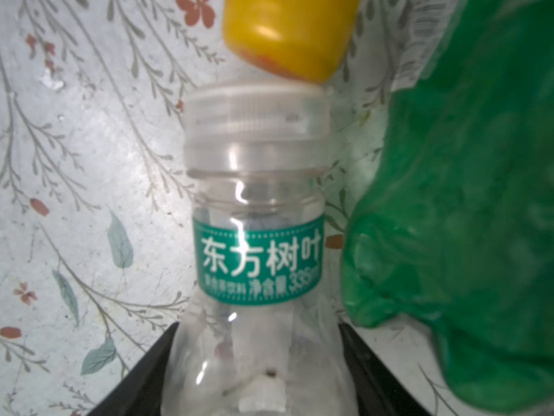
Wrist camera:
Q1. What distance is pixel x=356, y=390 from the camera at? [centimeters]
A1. 7 centimeters

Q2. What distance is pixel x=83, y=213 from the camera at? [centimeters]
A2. 10 centimeters

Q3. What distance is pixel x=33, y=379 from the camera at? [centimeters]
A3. 12 centimeters

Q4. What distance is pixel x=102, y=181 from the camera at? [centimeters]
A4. 9 centimeters

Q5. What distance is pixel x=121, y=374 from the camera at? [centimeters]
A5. 12 centimeters

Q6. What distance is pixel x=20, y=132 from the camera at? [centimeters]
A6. 8 centimeters

